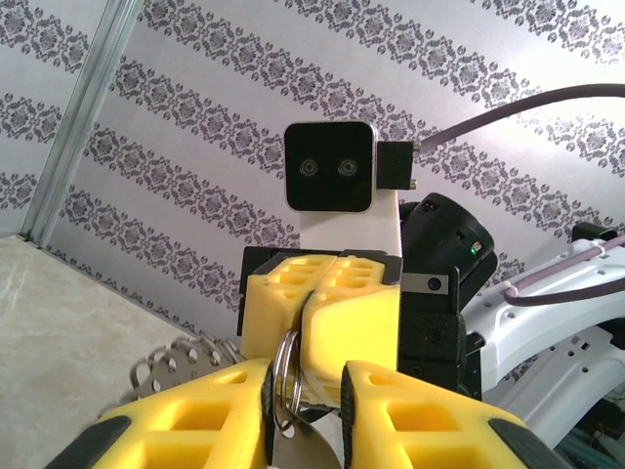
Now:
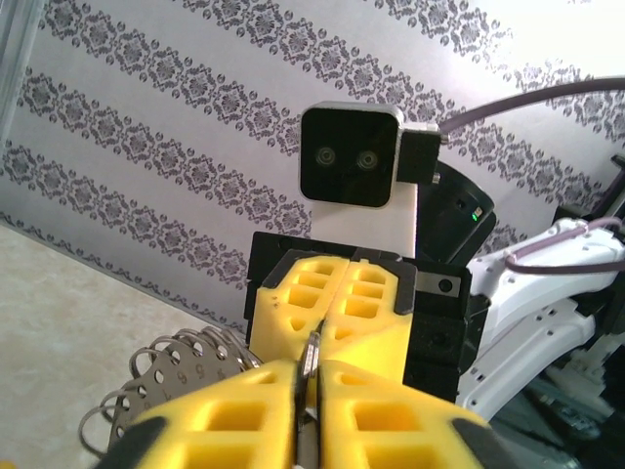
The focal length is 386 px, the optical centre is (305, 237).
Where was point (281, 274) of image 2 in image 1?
moved
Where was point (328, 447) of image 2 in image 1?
on the gripper
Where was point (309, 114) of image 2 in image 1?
moved
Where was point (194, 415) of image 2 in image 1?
on the gripper
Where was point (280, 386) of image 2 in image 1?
on the gripper
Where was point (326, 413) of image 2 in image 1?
on the gripper
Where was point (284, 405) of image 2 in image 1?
on the gripper
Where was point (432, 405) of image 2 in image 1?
on the gripper
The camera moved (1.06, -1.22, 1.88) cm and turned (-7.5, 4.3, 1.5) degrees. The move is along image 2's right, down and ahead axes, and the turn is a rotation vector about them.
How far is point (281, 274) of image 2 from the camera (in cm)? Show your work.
Same point in image 1: it moved, so can't triangulate
Depth by eye ≈ 13.8 cm
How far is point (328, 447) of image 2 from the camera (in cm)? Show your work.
Same point in image 1: it moves with the camera, so can't triangulate
Depth by eye ≈ 5.7 cm
